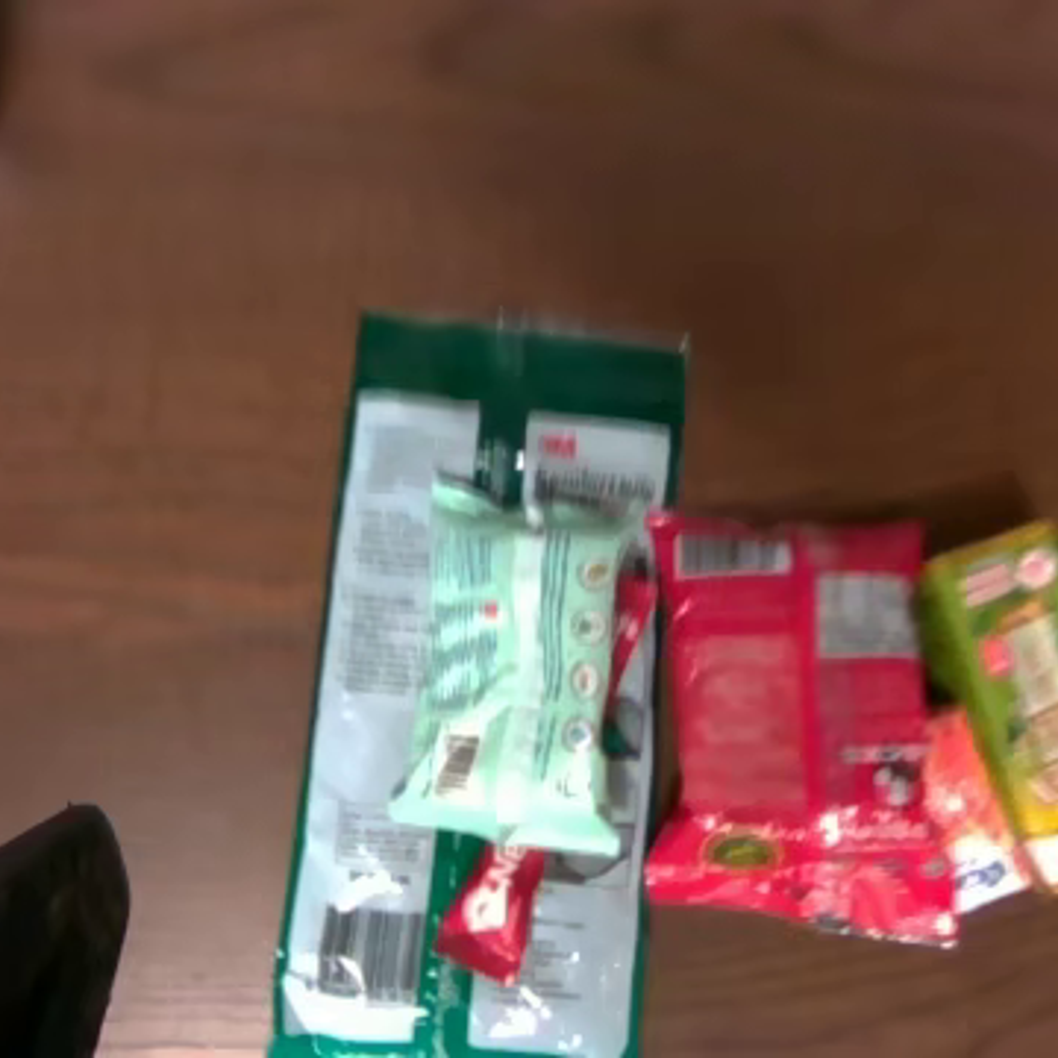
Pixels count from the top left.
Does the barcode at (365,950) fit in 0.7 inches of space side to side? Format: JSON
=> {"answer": false}
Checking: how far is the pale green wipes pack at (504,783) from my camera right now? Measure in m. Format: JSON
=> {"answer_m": 0.340}
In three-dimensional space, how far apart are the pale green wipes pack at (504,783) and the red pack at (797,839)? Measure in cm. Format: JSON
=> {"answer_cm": 10.8}
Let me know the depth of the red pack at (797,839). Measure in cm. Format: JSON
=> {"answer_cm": 34.3}
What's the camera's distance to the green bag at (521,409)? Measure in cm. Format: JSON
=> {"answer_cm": 39.6}
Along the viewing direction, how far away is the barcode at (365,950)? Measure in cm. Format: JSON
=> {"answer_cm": 35.0}
